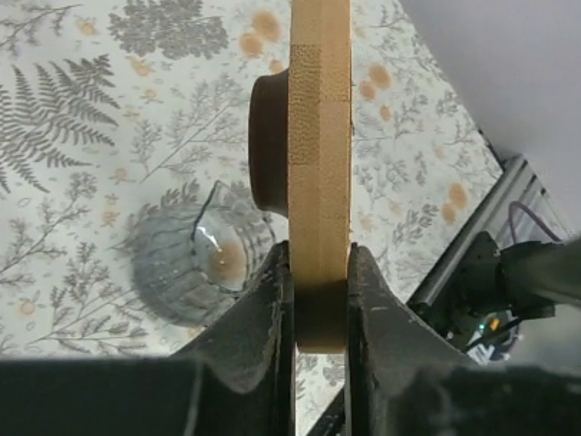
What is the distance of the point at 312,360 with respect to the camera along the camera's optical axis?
7.7cm

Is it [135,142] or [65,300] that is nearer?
[65,300]

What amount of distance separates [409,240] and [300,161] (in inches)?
24.17

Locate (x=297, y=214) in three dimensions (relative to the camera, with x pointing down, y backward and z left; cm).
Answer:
(-0.1, -11.5, -0.2)

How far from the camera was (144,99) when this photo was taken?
538 millimetres

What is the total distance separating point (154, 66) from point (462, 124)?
49.2 cm

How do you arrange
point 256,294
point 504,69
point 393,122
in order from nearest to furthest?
point 256,294
point 393,122
point 504,69

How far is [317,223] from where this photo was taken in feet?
0.376

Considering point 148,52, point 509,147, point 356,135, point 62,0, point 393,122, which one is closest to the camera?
point 62,0

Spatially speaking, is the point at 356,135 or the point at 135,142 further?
the point at 356,135

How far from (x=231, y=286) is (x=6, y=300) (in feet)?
0.614

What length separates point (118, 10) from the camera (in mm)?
546

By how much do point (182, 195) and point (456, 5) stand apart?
21.98 inches

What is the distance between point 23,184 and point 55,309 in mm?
102

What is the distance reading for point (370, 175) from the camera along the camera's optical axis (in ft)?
2.278

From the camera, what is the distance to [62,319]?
453mm

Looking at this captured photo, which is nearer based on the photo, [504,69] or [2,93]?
[2,93]

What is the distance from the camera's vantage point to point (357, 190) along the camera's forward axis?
0.675 m

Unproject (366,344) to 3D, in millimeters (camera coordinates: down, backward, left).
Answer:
(18, -83, -11)

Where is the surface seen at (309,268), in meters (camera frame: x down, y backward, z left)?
(0.010, -0.117, -0.004)

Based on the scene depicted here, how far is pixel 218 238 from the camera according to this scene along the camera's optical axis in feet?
1.798

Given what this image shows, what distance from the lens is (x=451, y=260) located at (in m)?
0.742

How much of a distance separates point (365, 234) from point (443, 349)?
588 millimetres
